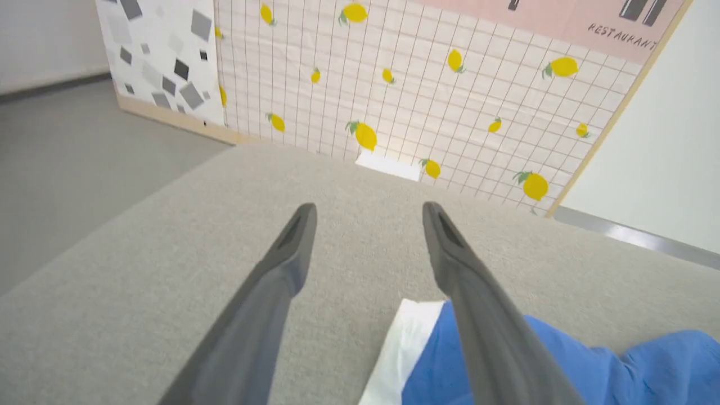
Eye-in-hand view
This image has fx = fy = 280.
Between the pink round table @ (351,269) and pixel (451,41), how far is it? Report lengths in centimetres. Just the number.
Not in this picture
What's the distance from my viewpoint to pixel (499,106)? Report lengths in centimetres. Just the number.
79.2
I'm trying to tell which is farther from the camera, pixel (523,31) or pixel (175,253).
pixel (523,31)
Give me the depth of the pink wall panel @ (551,17). Report lengths in centimetres. Just the number.
66.0
